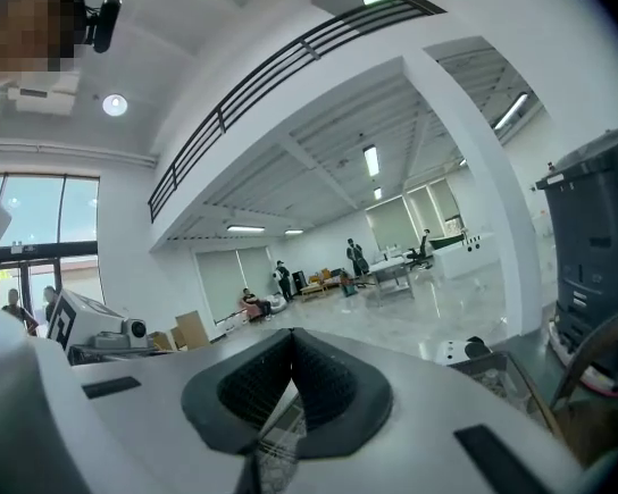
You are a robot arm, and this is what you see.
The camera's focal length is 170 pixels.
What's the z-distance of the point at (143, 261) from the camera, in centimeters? Maybe 280.2 cm.
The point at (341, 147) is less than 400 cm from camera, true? Yep.
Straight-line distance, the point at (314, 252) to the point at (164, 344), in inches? Around 214.1 in, point to point.
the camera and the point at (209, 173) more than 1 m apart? Yep.
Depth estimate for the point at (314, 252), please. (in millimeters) It's about 6646 mm away.
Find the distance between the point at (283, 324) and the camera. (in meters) 4.021 m from the camera.
